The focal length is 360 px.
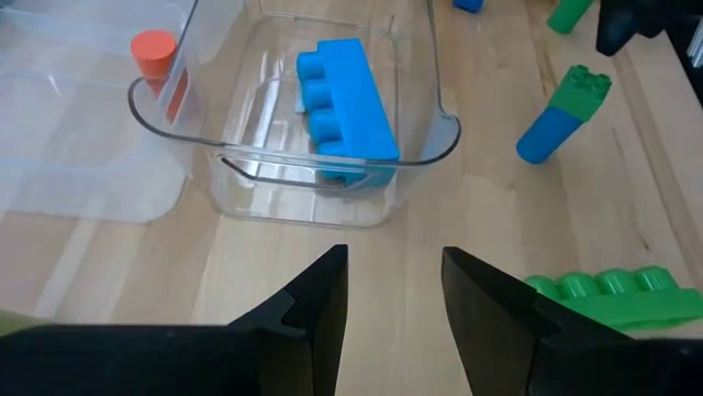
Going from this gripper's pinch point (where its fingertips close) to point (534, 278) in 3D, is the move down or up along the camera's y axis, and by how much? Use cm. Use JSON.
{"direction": "down", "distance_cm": 3.5}

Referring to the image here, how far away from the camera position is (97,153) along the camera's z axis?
0.274 m

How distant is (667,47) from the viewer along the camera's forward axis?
430 millimetres

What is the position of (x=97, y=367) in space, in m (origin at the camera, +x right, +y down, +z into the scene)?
(-0.026, 0.017, 0.036)

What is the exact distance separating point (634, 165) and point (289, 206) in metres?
0.325

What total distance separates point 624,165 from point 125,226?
430 millimetres

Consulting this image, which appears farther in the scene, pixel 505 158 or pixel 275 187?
pixel 505 158

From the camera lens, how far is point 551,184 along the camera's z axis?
31.3 cm

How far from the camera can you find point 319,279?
0.079 meters

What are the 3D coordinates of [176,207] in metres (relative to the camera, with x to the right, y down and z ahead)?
(-0.132, 0.004, 0.262)

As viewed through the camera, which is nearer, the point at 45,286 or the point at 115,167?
the point at 45,286

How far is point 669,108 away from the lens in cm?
37.9

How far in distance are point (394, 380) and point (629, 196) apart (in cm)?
26.8

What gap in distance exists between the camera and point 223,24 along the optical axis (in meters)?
0.354

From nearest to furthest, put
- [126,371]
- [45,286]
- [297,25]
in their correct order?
[126,371] → [45,286] → [297,25]

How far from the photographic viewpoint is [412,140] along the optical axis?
31.7 cm

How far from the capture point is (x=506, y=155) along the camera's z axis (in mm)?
322

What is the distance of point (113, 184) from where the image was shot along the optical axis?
0.263 meters

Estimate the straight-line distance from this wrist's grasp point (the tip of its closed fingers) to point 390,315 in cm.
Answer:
14.9

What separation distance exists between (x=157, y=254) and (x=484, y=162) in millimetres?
271

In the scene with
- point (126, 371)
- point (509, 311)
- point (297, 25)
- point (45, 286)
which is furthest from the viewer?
point (297, 25)

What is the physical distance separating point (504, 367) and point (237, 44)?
0.361 m

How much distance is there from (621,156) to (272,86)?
0.337 m

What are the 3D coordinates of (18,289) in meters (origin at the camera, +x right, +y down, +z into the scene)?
(-0.214, 0.056, 0.224)

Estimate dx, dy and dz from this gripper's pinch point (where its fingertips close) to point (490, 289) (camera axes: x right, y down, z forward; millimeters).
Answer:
(18, -1, -35)

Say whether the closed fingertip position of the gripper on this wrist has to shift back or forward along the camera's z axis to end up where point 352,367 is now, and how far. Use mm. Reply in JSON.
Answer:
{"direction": "forward", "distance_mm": 118}
